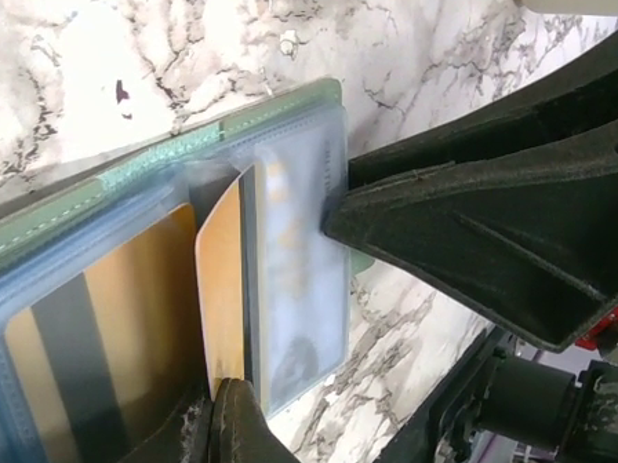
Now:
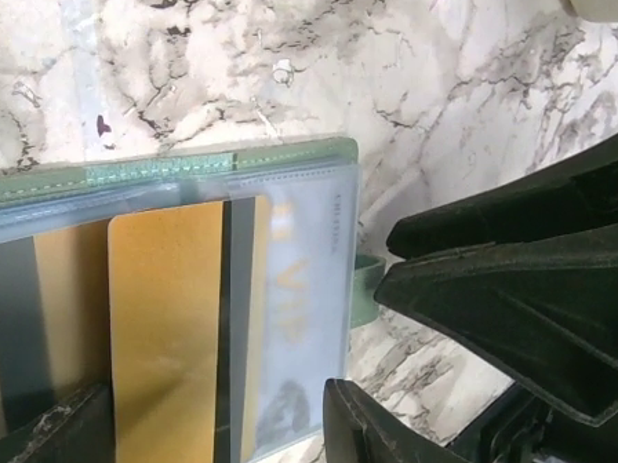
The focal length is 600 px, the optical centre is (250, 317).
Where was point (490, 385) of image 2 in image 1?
[439, 365]
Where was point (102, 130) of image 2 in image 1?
[121, 96]
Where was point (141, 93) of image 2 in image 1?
[160, 56]
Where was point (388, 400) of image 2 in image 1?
[360, 384]
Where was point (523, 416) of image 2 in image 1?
[465, 393]
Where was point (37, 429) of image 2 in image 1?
on the gripper
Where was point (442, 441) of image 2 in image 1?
[399, 423]
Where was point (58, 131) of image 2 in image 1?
[77, 96]
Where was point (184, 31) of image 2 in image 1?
out of view
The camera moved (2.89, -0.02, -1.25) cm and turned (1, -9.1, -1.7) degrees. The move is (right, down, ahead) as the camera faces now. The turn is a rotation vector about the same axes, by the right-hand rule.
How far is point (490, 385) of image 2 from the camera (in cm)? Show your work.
Match in image 1: (439, 365)
Lens distortion: small
Corrected for the turn = (439, 365) rotated by (-1, 9.1, 1.7) degrees = (549, 387)
Parallax in x = 549 - 490 = 59 px
Pixels from centre = 549 - 250 = 299 px
Depth = (focal length × move right - pixels from centre × move ahead) / parallax = (600 × 2.89 - 299 × (-1.25)) / 59 = (1734 - (-373.75)) / 59 = 2107.75 / 59 = 35.7 cm
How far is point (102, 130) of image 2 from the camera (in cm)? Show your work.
Match in image 1: (121, 96)
Lens distortion: small
Corrected for the turn = (121, 96) rotated by (-1, 9.1, 1.7) degrees = (225, 110)
Parallax in x = 225 - 102 = 123 px
Pixels from centre = 225 - 250 = -25 px
Depth = (focal length × move right - pixels from centre × move ahead) / parallax = (600 × 2.89 - (-25) × (-1.25)) / 123 = (1734 - 31.25) / 123 = 1702.75 / 123 = 13.8 cm
